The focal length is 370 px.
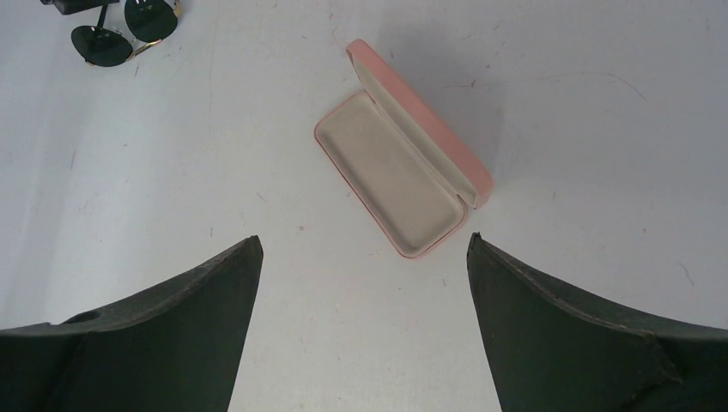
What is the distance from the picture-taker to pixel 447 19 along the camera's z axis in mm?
365

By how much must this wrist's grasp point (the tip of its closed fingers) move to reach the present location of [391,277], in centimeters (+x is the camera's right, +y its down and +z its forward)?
(2.3, 4.7, 18.1)

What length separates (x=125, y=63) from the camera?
1.564 feet

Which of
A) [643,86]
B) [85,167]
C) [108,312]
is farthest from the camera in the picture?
[85,167]

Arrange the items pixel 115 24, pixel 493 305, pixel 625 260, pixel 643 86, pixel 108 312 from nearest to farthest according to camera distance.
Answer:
pixel 108 312
pixel 493 305
pixel 625 260
pixel 643 86
pixel 115 24

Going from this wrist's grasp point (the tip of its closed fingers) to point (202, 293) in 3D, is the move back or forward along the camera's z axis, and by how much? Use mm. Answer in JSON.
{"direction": "back", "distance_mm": 55}

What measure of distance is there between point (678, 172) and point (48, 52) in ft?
2.501

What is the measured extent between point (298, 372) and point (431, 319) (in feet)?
0.432

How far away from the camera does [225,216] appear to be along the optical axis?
0.389m

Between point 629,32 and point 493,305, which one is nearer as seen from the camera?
point 493,305

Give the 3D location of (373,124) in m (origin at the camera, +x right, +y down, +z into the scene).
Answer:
(0.006, -0.080, 0.364)

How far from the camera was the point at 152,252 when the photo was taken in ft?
1.332

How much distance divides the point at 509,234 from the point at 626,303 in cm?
9.7

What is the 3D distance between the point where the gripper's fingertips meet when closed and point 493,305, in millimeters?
54

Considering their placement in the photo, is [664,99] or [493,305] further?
[664,99]

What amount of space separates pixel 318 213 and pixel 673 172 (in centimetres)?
29.9

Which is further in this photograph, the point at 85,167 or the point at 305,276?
the point at 85,167

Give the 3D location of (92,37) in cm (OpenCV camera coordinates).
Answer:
(-33.7, -20.7, 44.8)

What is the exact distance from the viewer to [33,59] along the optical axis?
1.737 feet

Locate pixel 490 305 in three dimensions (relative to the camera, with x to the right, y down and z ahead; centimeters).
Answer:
(4.1, 3.3, 12.1)

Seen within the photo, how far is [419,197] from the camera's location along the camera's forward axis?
0.337 meters

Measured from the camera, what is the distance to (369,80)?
324 millimetres

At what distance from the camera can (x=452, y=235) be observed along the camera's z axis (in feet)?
1.060

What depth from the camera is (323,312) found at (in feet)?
1.118

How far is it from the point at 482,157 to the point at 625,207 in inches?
4.65

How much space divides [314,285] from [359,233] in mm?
64

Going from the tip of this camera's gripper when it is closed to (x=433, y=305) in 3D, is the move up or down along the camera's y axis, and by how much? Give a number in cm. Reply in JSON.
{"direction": "down", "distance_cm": 6.8}
